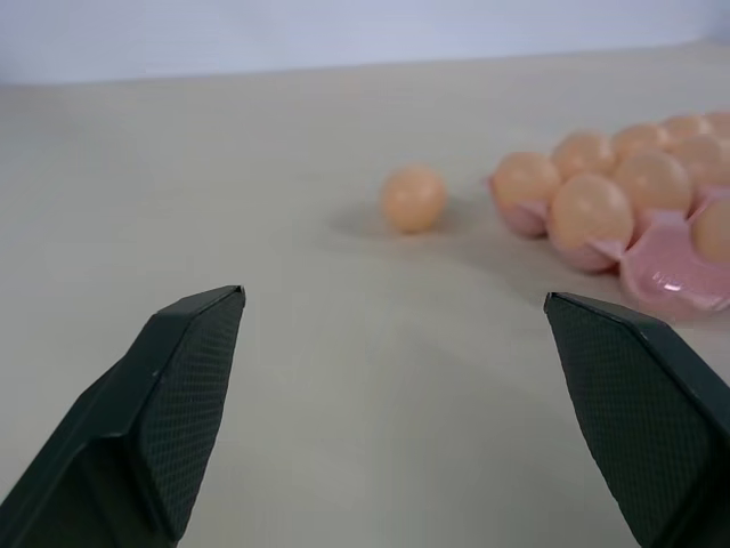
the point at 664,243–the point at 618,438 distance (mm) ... 168
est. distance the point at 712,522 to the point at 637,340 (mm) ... 25
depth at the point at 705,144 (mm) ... 240
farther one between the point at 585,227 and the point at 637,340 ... point at 585,227
